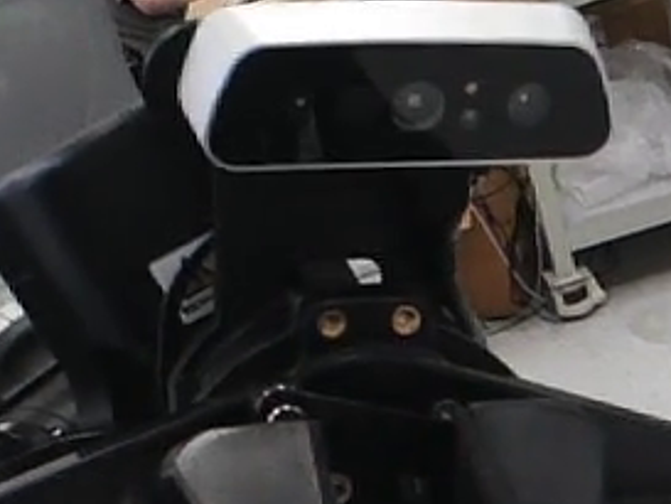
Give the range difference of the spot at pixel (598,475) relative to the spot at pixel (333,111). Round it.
-3 centimeters
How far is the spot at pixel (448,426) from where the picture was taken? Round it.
18 centimeters
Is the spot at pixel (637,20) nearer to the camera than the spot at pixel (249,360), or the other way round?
the spot at pixel (249,360)
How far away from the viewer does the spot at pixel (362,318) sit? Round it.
20 centimeters
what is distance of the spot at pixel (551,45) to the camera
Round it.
19 centimeters
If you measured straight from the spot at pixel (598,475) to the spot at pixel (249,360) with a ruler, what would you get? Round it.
7 centimeters
